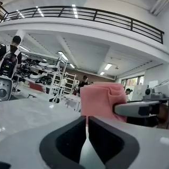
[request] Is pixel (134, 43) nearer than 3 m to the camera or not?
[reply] Yes
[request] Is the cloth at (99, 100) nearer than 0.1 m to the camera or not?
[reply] No
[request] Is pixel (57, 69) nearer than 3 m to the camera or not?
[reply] Yes
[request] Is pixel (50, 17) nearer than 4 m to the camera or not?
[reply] Yes
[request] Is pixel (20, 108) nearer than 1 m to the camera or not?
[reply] Yes
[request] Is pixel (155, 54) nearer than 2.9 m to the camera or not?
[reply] Yes
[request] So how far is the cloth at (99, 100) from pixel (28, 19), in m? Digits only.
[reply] 3.87
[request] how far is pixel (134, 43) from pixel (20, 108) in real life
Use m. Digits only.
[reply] 2.69
